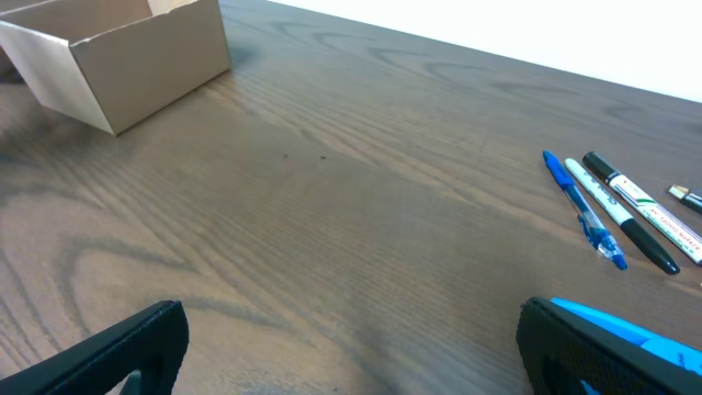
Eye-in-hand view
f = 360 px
Tell me the distance from the camera to the blue pen at column 598, row 235.
A) 20cm
B) 42cm
C) 14cm
D) 29cm
=> D
How far away along the pointing direction is the box at column 111, row 56 from the gripper fingertips?
A) 54cm
B) 30cm
=> B
I need to point straight at the box at column 111, row 56. How much left/right, how much up/down?
A) left 23cm, down 5cm
B) left 23cm, up 5cm
C) right 23cm, down 5cm
D) right 23cm, up 5cm
=> B
